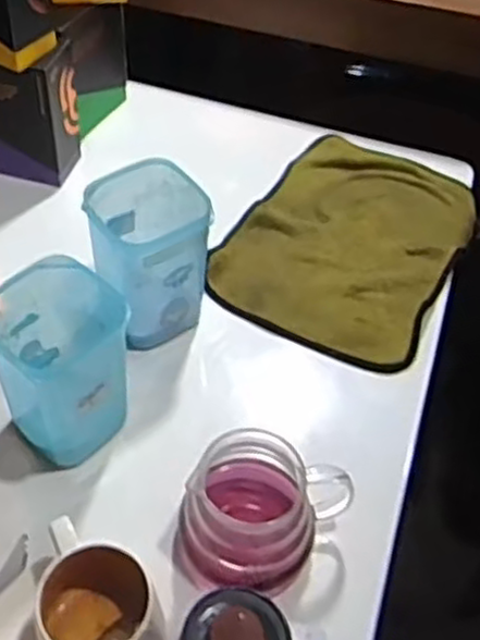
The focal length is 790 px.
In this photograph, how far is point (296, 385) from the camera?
28.39 inches

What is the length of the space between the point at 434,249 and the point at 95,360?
386mm

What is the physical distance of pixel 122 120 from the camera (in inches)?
37.45

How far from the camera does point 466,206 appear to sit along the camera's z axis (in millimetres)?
866

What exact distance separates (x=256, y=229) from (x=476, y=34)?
592 mm

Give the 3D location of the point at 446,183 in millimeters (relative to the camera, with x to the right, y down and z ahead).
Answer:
(229, -152, 883)

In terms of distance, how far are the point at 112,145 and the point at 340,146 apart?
0.897 ft

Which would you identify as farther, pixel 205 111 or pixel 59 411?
pixel 205 111

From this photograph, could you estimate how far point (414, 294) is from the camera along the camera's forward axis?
77.9cm

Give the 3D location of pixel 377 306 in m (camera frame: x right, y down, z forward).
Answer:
(0.132, -0.014, 0.776)

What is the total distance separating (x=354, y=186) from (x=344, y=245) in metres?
0.089

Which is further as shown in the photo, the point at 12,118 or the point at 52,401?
the point at 12,118

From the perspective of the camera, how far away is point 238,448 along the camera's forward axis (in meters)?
0.587

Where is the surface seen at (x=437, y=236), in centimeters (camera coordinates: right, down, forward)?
(20.3, -8.7, 83.0)

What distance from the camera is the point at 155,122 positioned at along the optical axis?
96.5cm

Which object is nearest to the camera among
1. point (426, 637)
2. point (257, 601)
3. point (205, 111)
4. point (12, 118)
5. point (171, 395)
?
point (257, 601)

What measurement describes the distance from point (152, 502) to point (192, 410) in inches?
3.77

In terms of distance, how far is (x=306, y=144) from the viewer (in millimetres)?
923

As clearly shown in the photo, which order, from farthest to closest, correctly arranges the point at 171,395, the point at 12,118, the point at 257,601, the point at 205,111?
1. the point at 205,111
2. the point at 12,118
3. the point at 171,395
4. the point at 257,601

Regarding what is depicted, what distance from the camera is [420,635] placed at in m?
1.336

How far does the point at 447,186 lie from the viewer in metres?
0.878

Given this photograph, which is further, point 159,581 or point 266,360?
point 266,360

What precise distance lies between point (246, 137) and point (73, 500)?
0.517 meters
